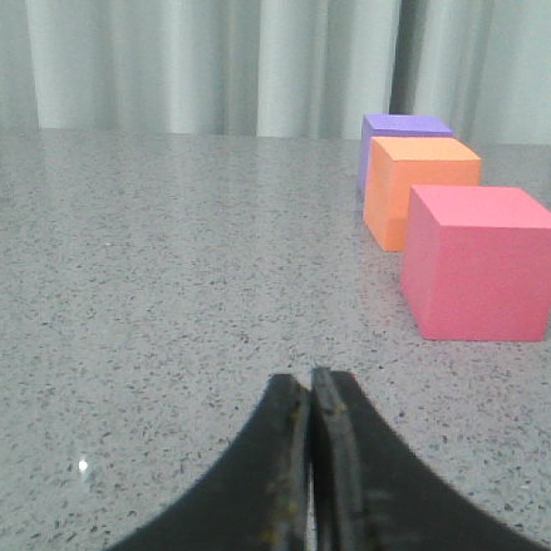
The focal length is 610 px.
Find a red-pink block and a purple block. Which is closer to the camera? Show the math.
Red-pink block: pixel (485, 245), depth ≈ 28.3 cm
Purple block: pixel (378, 124), depth ≈ 48.2 cm
Depths: 28.3 < 48.2
Closer to the camera: red-pink block
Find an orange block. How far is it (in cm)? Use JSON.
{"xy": [403, 162], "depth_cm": 38.0}
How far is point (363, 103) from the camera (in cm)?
69.0
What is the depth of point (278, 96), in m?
0.68
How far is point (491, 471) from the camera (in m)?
0.22
